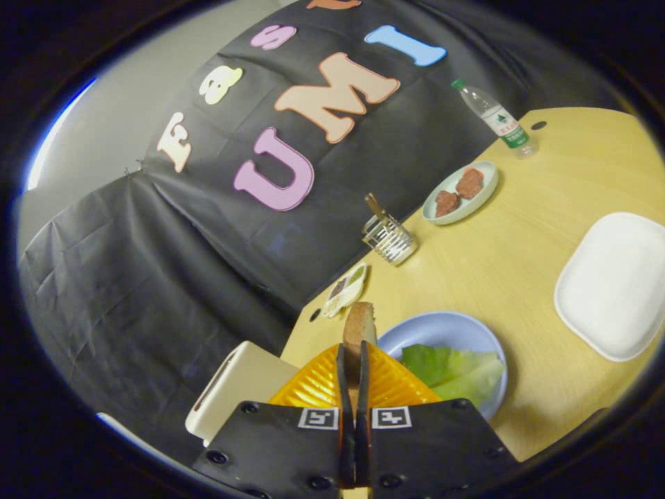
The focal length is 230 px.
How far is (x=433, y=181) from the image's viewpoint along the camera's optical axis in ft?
2.279

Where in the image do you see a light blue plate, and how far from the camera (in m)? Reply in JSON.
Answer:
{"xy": [440, 325], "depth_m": 0.223}

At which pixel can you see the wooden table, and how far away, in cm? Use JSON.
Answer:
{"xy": [516, 263], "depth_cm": 20.5}

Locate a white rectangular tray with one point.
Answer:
[620,283]

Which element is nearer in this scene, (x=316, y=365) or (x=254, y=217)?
(x=316, y=365)

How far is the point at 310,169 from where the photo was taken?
79.2cm

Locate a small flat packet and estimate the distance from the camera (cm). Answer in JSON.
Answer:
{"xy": [346, 290], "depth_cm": 59.3}

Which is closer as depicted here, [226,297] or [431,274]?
[431,274]

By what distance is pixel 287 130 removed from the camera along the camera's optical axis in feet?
2.421

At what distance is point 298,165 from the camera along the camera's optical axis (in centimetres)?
79.5

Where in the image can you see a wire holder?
(390, 239)

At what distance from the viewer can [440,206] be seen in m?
0.478

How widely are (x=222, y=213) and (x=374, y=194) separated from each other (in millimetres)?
698

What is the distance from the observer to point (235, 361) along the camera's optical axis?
248mm

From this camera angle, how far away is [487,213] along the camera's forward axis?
0.334 metres

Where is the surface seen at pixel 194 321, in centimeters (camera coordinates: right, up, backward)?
(-54.0, -30.4, -71.6)

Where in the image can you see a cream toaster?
[233, 387]

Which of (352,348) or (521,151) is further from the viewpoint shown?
(521,151)

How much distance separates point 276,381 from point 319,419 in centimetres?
25.4

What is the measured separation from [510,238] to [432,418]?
0.295m

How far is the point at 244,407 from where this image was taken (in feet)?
0.210

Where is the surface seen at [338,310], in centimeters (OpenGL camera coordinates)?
(1.3, -17.1, -54.2)

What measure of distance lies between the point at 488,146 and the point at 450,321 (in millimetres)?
735
